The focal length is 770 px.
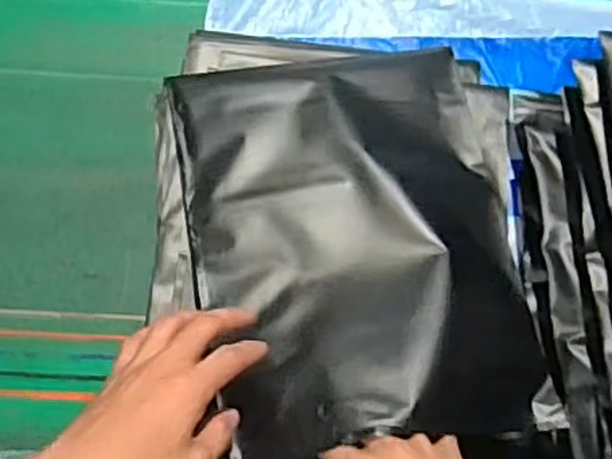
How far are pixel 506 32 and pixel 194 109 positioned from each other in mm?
298

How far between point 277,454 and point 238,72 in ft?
1.080

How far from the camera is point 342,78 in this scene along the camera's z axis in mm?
668

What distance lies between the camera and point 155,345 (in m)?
0.484

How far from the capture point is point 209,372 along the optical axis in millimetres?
470

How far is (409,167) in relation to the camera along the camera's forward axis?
61.7cm

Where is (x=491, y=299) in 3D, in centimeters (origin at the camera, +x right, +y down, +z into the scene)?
(13.7, 5.2, 58.3)

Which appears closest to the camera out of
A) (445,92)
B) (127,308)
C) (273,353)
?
(273,353)

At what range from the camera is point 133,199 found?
0.632m

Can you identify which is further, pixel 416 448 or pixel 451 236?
pixel 451 236

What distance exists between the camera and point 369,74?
0.675 metres

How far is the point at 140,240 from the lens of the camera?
619mm

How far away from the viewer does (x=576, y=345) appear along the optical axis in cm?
57.1

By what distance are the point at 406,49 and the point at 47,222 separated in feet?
1.162

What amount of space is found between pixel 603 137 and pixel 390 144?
0.156 metres

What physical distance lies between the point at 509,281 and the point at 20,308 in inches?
14.98

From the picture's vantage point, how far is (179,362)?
467 millimetres

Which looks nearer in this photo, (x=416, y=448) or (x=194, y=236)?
(x=416, y=448)

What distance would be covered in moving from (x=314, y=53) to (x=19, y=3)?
0.274 meters

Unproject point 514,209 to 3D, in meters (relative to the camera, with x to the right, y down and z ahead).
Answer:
(0.174, -0.017, 0.661)

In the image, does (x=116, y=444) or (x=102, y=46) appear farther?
(x=102, y=46)

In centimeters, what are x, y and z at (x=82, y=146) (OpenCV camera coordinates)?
(-19.2, -7.2, 65.1)

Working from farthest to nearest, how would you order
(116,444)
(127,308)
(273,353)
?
(127,308), (273,353), (116,444)
